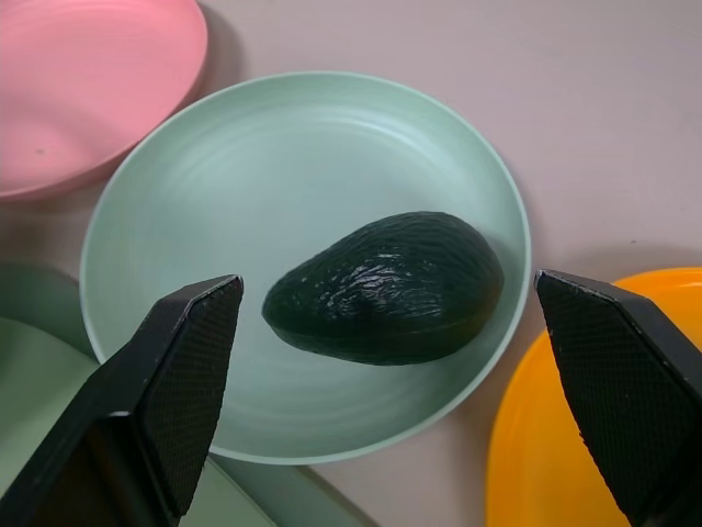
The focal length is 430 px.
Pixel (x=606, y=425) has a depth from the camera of 7.5 centimeters.
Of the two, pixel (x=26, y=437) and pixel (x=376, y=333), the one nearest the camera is pixel (x=376, y=333).
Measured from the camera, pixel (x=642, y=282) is 18.3 centimeters away.
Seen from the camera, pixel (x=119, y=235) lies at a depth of 20.0 centimeters.
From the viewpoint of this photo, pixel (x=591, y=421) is 8.0 centimeters away.
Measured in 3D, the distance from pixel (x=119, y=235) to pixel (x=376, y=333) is 13.2 centimeters.
